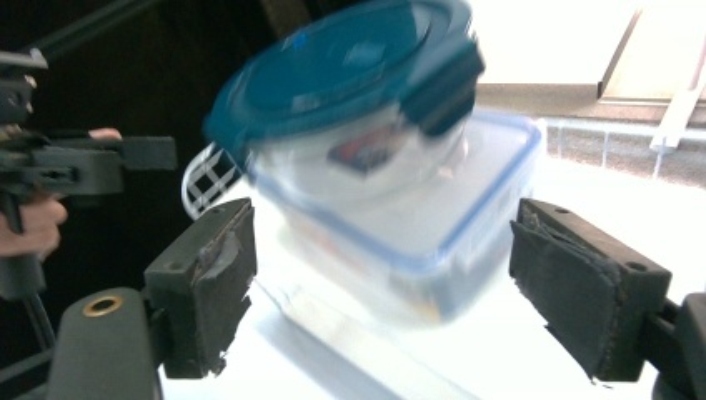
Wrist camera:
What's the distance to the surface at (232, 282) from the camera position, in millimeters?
Close to 83 millimeters.
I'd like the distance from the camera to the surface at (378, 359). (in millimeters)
About 405 millimeters from the camera.
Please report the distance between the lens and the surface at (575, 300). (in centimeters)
7.6 centimeters or so.
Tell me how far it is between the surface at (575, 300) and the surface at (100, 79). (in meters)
Close to 1.223 meters.
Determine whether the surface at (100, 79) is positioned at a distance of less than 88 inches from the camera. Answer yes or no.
yes
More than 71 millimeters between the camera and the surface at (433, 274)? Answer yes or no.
yes
